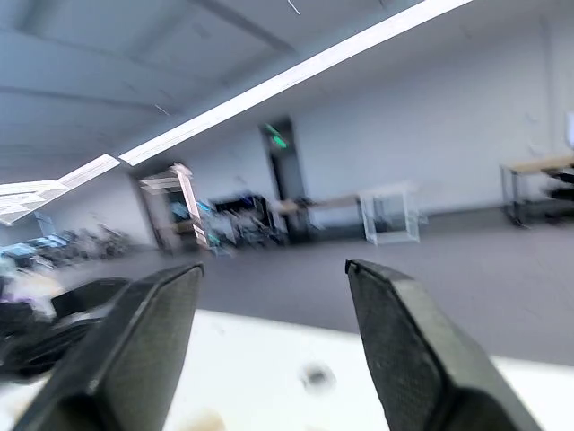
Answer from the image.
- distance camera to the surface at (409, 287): 2.7 in
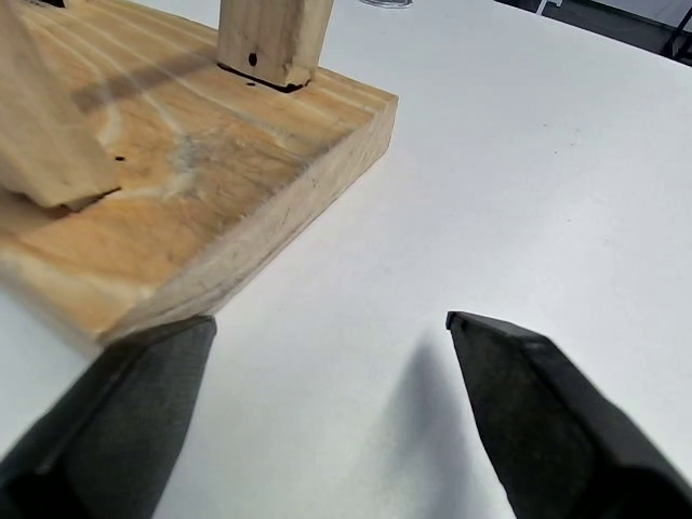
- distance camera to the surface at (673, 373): 4.6 in
